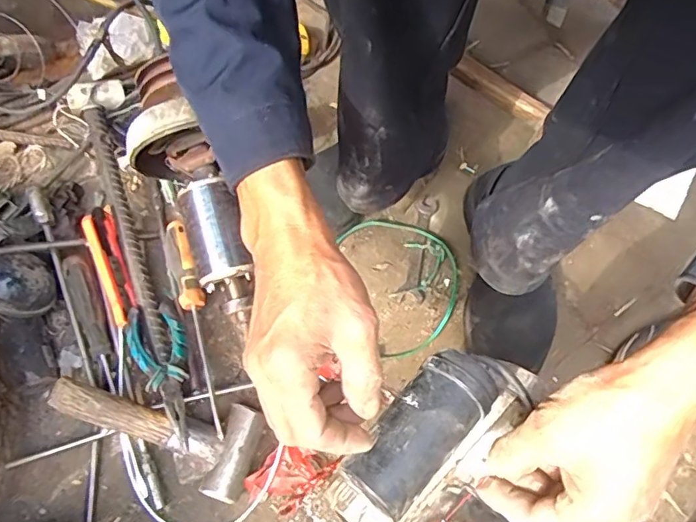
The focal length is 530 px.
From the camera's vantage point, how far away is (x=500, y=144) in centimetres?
74.0

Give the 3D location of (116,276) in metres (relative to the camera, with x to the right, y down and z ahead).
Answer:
(-0.248, 0.017, 0.551)

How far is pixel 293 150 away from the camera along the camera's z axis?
324mm

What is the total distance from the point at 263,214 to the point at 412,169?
26.3 centimetres

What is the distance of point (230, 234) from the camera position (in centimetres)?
54.8

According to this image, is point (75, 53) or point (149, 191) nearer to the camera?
point (149, 191)

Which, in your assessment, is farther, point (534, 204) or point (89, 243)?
point (89, 243)

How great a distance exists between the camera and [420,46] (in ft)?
1.339

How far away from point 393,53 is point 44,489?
520 millimetres

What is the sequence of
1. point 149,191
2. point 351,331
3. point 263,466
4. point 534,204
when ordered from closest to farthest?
point 351,331, point 534,204, point 263,466, point 149,191

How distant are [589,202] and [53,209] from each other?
543mm

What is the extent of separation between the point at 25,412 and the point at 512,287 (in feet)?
1.677

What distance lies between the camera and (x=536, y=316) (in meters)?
0.594

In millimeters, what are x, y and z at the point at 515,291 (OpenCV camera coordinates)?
(150, 29, 483)

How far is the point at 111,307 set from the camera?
0.542 m

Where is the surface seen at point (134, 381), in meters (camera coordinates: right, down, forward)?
(-0.230, 0.130, 0.546)

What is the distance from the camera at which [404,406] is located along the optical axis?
14.34 inches

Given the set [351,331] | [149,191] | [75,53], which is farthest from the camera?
[75,53]

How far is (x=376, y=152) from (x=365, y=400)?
22.5cm

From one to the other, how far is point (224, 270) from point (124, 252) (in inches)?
4.70

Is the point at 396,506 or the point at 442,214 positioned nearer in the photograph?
the point at 396,506

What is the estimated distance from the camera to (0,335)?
0.529 metres

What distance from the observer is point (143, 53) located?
2.204 ft
